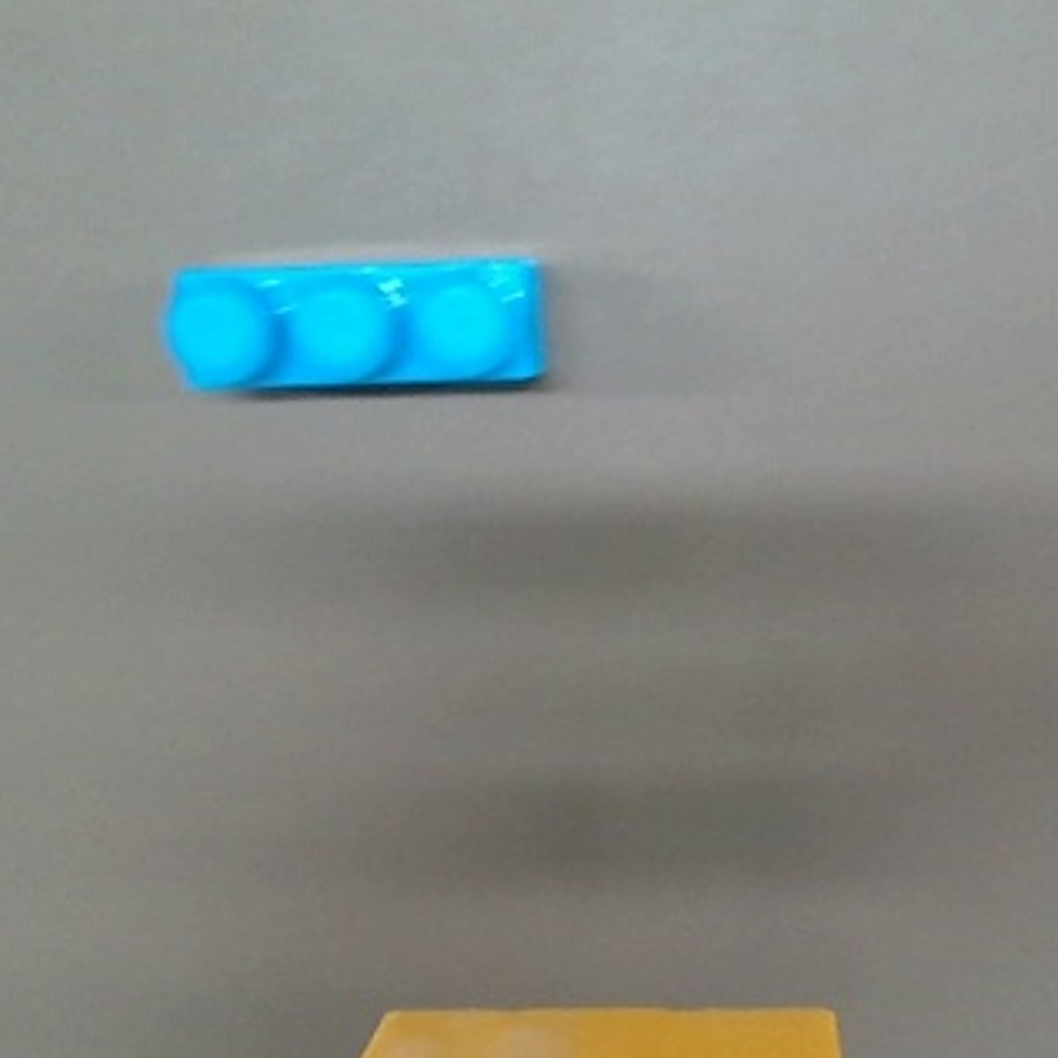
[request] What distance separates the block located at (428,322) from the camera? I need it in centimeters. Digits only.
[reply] 33.3
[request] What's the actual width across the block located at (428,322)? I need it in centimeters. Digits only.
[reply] 3.1
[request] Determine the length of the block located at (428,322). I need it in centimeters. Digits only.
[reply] 9.6
